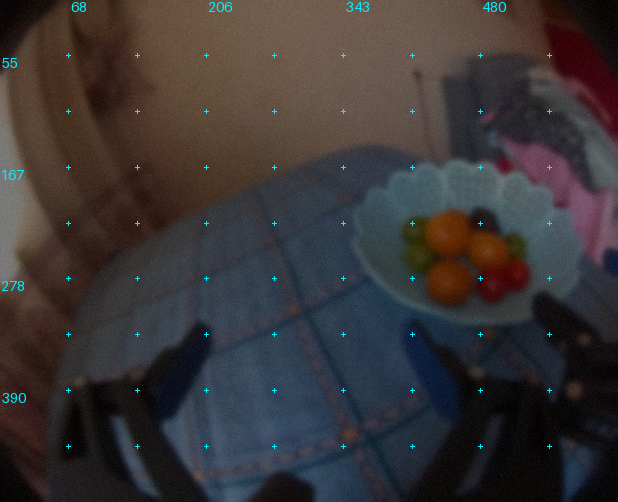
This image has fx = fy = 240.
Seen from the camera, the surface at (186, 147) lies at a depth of 94.7 centimetres.
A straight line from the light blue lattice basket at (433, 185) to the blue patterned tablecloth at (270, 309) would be 23.1 centimetres long.
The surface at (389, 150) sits 45.0 centimetres from the camera.
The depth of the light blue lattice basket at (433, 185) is 24.5 centimetres.
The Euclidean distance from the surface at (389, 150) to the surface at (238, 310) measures 42.8 centimetres.
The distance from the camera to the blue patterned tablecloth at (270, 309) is 23.4 centimetres.
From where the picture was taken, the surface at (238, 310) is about 24.6 centimetres away.
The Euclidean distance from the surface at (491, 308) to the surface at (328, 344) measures 13.8 centimetres.
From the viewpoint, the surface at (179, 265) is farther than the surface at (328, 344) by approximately 16.4 centimetres.
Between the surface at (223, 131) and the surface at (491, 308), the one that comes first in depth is the surface at (491, 308).
